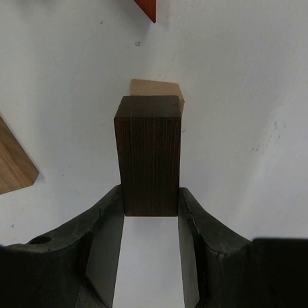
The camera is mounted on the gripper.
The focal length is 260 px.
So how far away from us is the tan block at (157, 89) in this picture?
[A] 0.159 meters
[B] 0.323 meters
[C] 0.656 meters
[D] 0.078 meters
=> [A] 0.159 meters
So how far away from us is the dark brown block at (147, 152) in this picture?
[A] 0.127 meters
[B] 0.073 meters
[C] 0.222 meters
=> [A] 0.127 meters
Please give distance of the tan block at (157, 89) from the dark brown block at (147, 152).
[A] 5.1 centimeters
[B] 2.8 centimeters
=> [A] 5.1 centimeters
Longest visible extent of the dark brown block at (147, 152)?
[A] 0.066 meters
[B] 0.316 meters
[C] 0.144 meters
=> [A] 0.066 meters
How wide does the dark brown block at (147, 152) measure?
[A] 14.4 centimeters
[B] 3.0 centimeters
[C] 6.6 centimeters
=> [B] 3.0 centimeters
